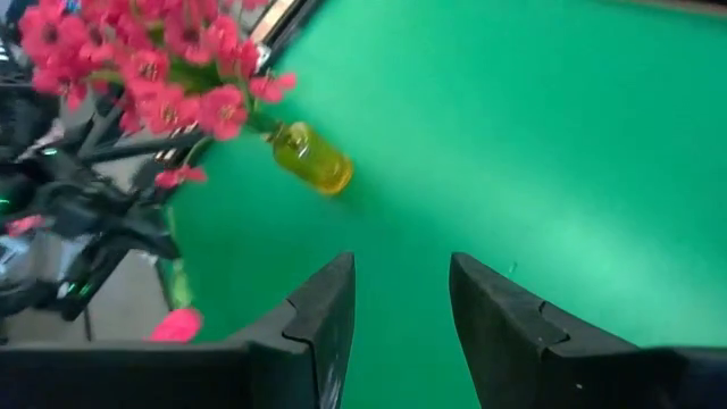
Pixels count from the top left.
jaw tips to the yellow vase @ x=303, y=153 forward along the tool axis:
13.8 in
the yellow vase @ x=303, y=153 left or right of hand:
left
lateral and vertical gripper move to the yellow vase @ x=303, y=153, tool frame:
left 3.6 in / down 1.6 in
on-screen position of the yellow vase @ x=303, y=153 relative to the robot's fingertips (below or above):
above
